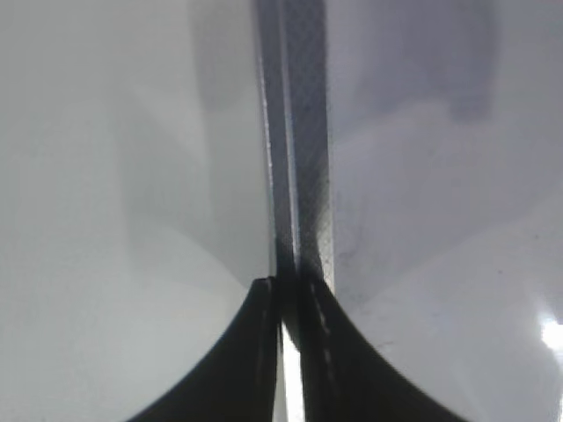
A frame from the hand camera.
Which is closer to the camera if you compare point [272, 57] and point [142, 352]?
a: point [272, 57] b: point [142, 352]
a
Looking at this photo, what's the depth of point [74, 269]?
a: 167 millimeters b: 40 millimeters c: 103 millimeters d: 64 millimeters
c
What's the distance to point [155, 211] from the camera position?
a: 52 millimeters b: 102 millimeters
b
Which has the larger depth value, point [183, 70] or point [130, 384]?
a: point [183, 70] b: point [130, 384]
b
